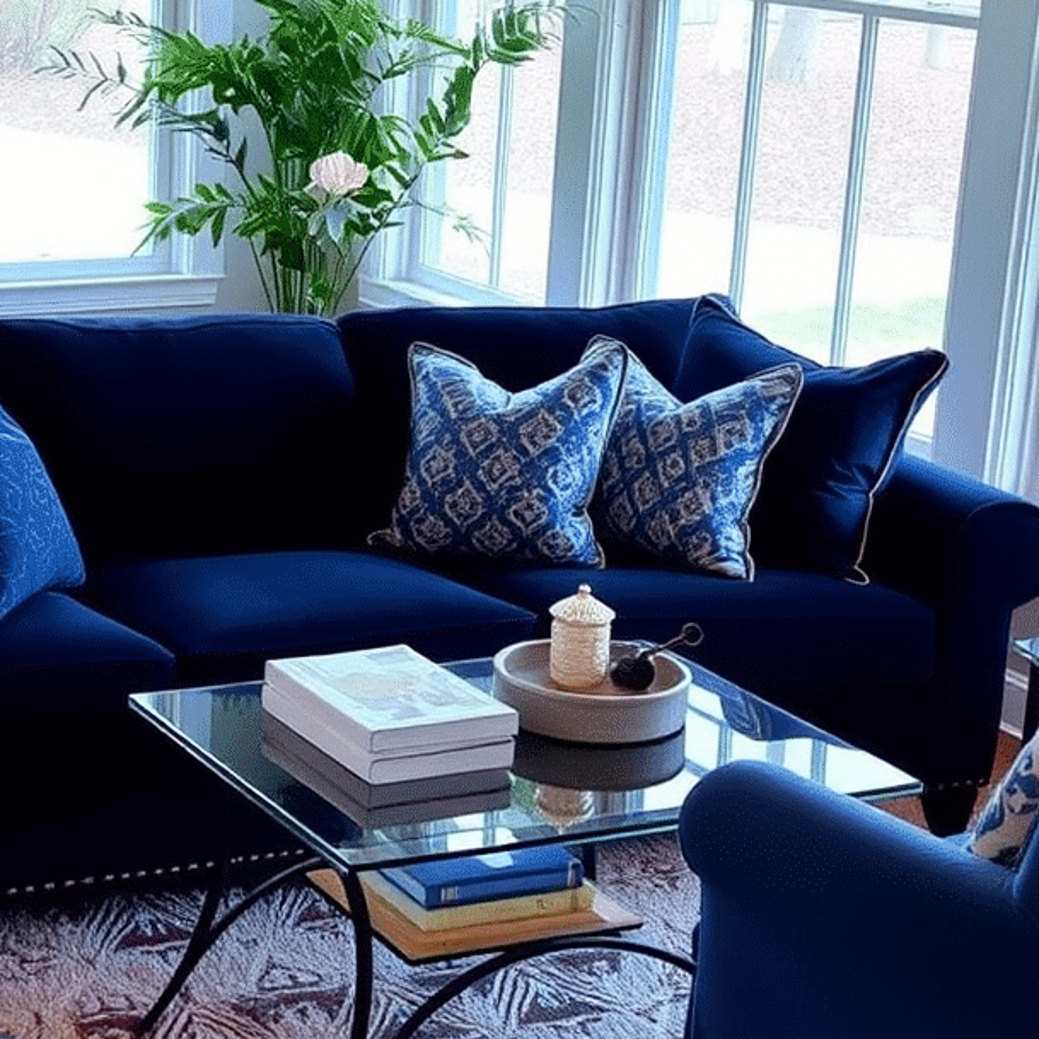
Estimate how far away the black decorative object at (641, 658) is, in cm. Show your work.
Endpoints: (608, 667), (703, 642)
Real size ≈ 13.4 cm
Size in the image = √((703 − 608)² + (667 − 642)²) = 98 px
Focal length ≈ 2440 px
Distance from the camera = focal length × real size / size in the image = 2440 × 13.4 / 98 = 333.6 cm
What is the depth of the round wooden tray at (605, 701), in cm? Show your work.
Endpoints: (493, 682), (687, 706)
Real size ≈ 26.8 cm
Size in the image = √((687 − 493)² + (706 − 682)²) = 195 px
Distance from the camera = focal length × real size / size in the image = 2440 × 26.8 / 195 = 335.3 cm
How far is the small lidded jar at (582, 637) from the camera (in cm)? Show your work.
Endpoints: (585, 585), (574, 689)
Real size ≈ 14.5 cm
Size in the image = √((585 − 574)² + (689 − 585)²) = 105 px
Distance from the camera = focal length × real size / size in the image = 2440 × 14.5 / 105 = 337.0 cm
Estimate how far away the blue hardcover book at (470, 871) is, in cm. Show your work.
Endpoints: (388, 883), (580, 861)
Real size ≈ 25.5 cm
Size in the image = √((580 − 388)² + (883 − 861)²) = 193 px
Distance from the camera = focal length × real size / size in the image = 2440 × 25.5 / 193 = 322.4 cm
